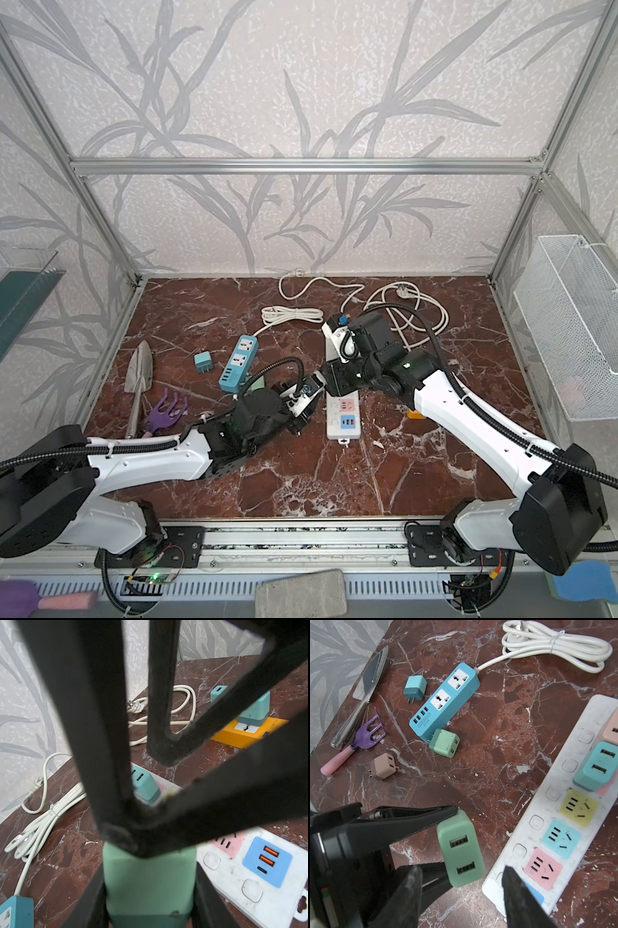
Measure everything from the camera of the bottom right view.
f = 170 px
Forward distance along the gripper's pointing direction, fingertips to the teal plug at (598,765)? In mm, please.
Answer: Approx. 102 millimeters.
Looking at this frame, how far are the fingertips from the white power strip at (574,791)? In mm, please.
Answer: Approx. 200 millimeters.
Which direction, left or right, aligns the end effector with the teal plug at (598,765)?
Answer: Right.
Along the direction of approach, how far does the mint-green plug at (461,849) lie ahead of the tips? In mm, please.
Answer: Approx. 23 millimeters.
